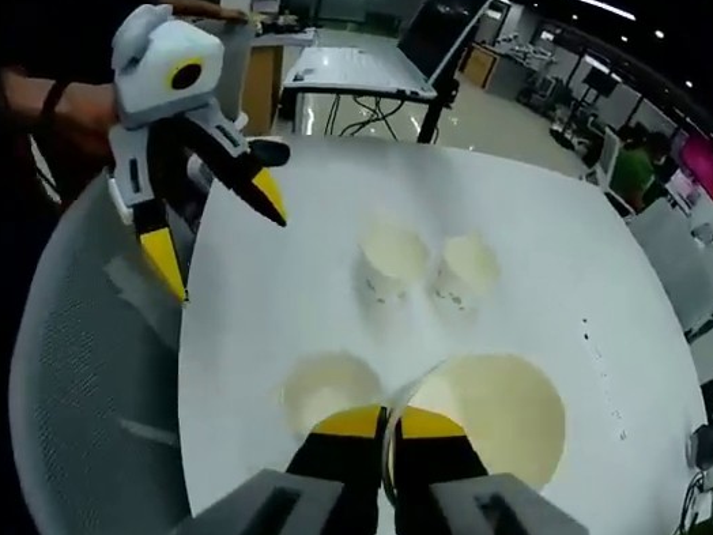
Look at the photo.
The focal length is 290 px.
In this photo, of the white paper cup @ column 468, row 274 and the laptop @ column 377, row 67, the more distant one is the laptop.
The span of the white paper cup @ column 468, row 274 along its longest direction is ten centimetres.
